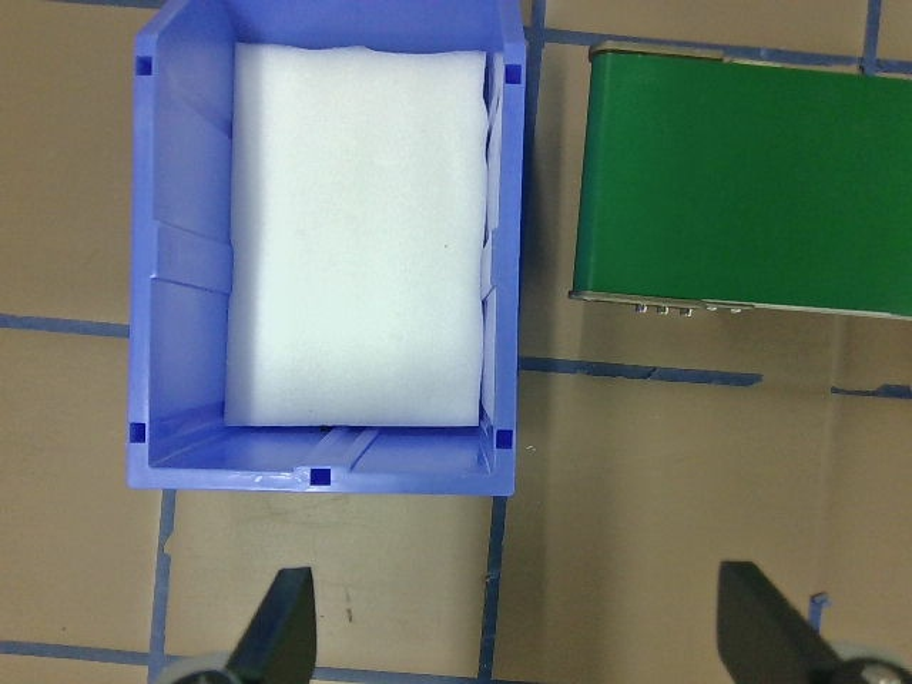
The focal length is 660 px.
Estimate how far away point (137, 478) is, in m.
0.342
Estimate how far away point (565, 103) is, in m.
0.479
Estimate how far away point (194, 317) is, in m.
0.394
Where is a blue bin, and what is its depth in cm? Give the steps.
Position in the image: (181, 448)
Edges: (133, 240), (517, 248)
Apparent size = sqrt((517 - 133)^2 + (248 - 240)^2) = 384 px
Physical size: about 20.1 cm
Depth = focal length * physical size / apparent size = 660 * 20.1 / 384 = 34.5 cm
